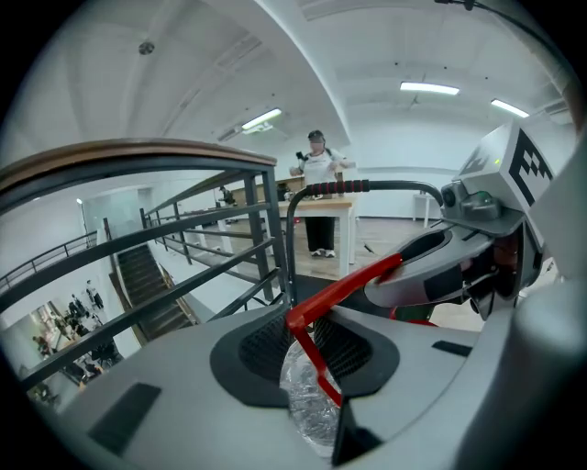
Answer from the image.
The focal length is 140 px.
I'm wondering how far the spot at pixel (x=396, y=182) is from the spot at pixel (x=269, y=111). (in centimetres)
370 cm

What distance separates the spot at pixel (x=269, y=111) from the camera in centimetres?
259 cm

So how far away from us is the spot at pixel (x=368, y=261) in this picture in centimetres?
158 cm

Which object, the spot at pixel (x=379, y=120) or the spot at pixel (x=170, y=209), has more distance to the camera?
the spot at pixel (x=170, y=209)

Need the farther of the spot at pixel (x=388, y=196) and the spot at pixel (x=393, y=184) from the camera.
the spot at pixel (x=388, y=196)

